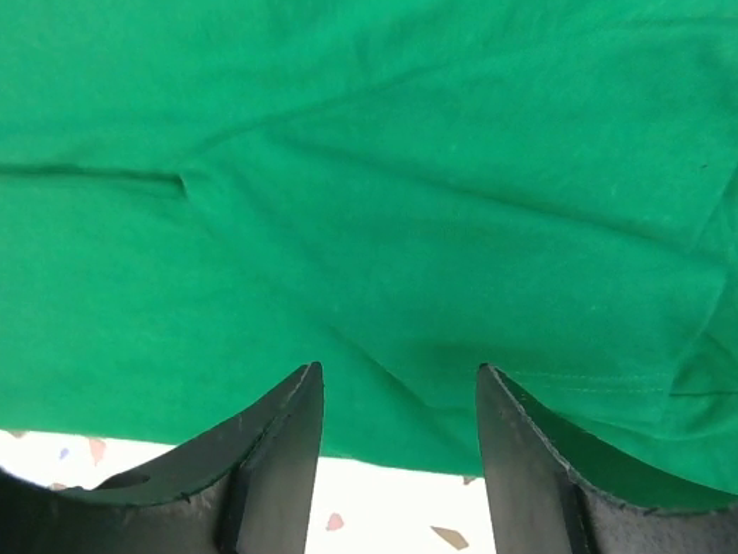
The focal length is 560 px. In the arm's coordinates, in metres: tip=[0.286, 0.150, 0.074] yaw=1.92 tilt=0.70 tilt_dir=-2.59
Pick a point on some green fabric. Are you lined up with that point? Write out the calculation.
Green fabric: at (402, 175)
Where the gripper would land if lowered straight down: (423, 335)
Offset right in the picture ~ -0.008 m
Offset up in the picture ~ 0.055 m
Picture right, in the arm's axes = (cos(yaw), sin(yaw)) = (cos(1.92), sin(1.92)) = (-0.342, 0.940)
Picture up, in the arm's axes = (-sin(yaw), cos(yaw)) = (-0.940, -0.342)
Move = offset right * picture right + offset up * picture up = -0.008 * (-0.342, 0.940) + 0.055 * (-0.940, -0.342) = (-0.049, -0.026) m
New position = tip + move = (0.286, 0.150) + (-0.049, -0.026) = (0.237, 0.124) m
Length of the move = sqrt((-0.049)**2 + (-0.026)**2) = 0.055 m
Lined up (within 0.02 m)? 0.055 >= 0.02, so no
